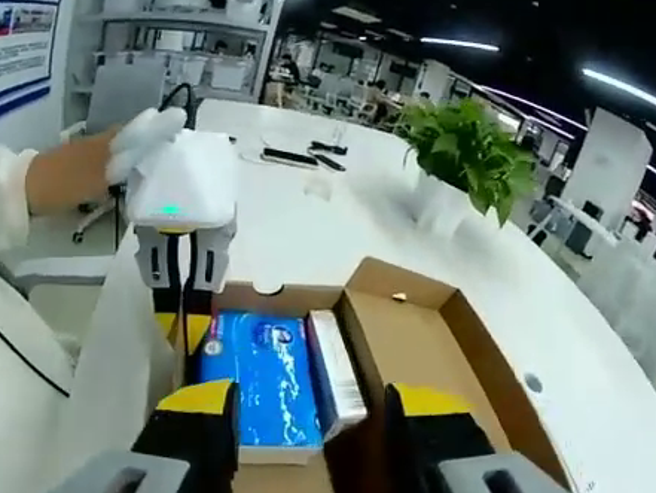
Of the surface at (243, 259) and the surface at (421, 417), the more remote from the camera is the surface at (243, 259).
From the lens, the surface at (49, 112) is about 131.5 centimetres away.
The offset in depth of the surface at (510, 298) relative to the surface at (482, 395) is 30.6 centimetres.
Along the camera's viewing axis, the surface at (451, 78) is 475.6 centimetres out.
